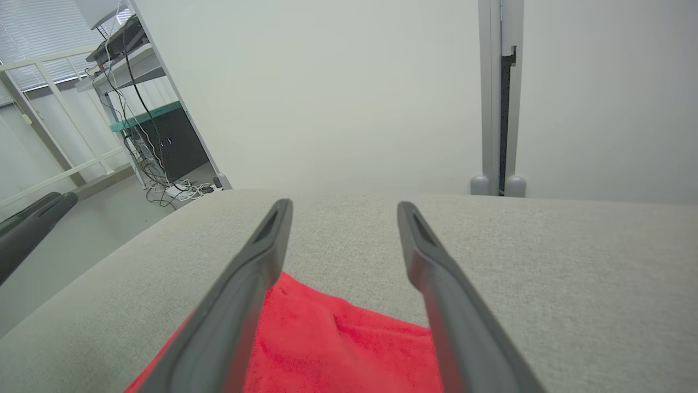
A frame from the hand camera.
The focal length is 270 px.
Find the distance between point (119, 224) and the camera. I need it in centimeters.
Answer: about 174.9 centimeters
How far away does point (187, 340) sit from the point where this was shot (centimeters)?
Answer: about 5.4 centimeters
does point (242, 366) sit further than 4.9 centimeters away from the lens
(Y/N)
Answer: Y
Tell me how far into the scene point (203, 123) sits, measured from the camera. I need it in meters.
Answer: about 1.005 meters
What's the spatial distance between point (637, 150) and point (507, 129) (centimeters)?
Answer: about 21.7 centimeters
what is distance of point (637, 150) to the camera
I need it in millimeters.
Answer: about 452 millimeters
